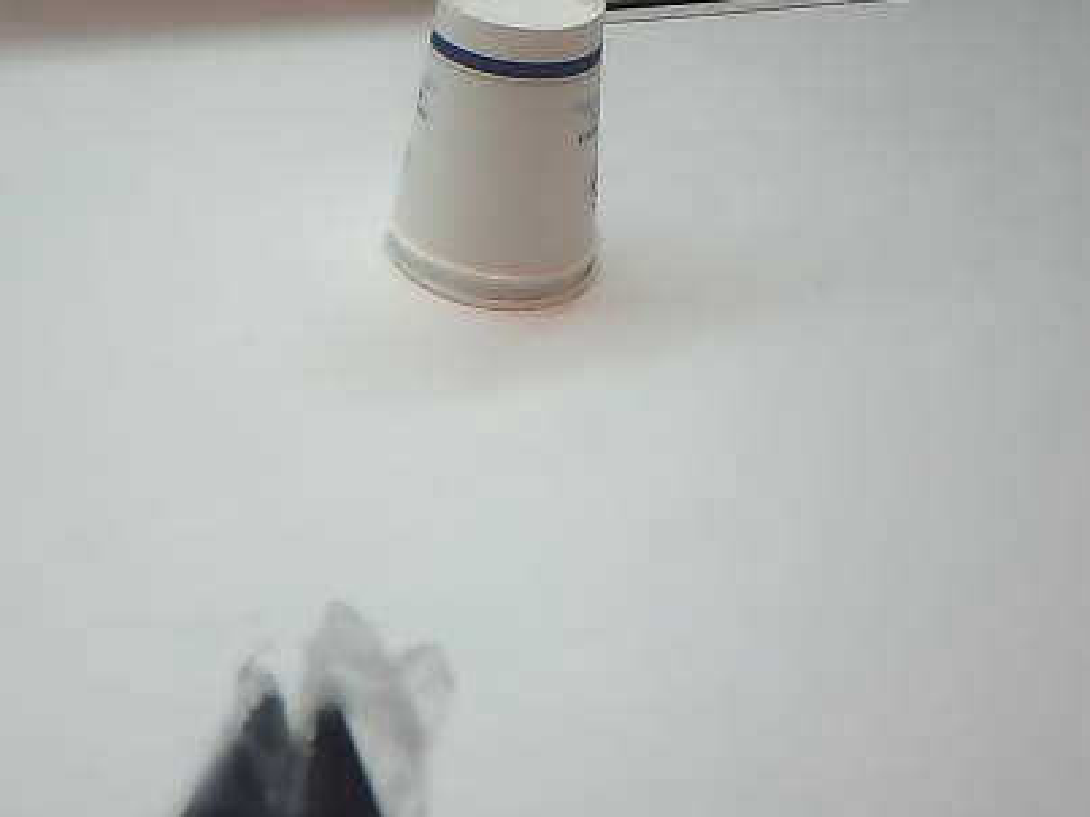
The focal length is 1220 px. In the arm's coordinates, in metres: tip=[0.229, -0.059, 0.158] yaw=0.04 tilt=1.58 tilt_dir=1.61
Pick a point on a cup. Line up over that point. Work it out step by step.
Cup: at (501, 139)
Spot straight below the gripper: below the picture
Offset right in the picture ≈ 0.038 m
Offset up in the picture ≈ 0.291 m
Picture right, in the arm's axes = (cos(yaw), sin(yaw)) = (cos(0.04), sin(0.04)) = (0.999, 0.040)
Picture up, in the arm's axes = (-sin(yaw), cos(yaw)) = (-0.040, 0.999)
Move = offset right × picture right + offset up × picture up = 0.038 × (0.999, 0.040) + 0.291 × (-0.040, 0.999) = (0.026, 0.292) m
Target = tip + move = (0.229, -0.059) + (0.026, 0.292) = (0.255, 0.233) m
Length of the move = √(0.026² + 0.292²) = 0.293 m
Lined up already (within 0.02 m)? 0.293 ≥ 0.02, so no
